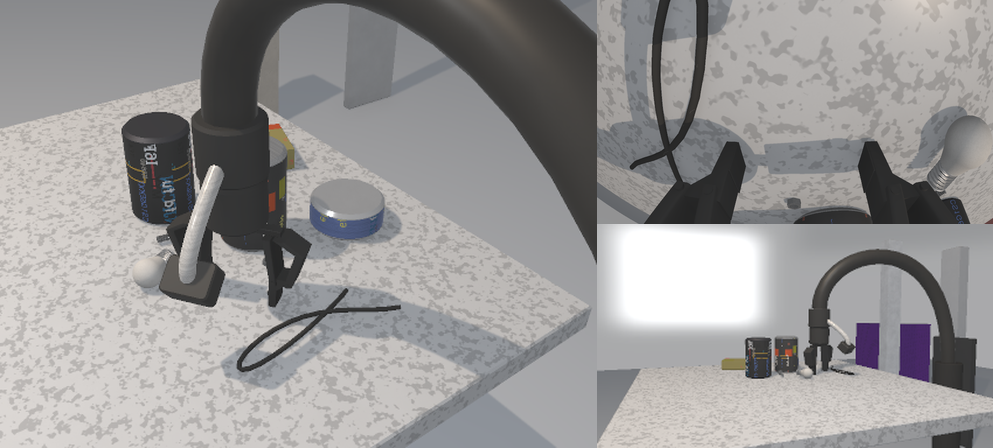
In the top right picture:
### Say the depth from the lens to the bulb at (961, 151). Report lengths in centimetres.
7.4 cm.

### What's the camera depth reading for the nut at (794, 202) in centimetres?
13.6 cm.

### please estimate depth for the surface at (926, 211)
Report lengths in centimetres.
6.5 cm.

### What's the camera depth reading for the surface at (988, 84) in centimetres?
7.4 cm.

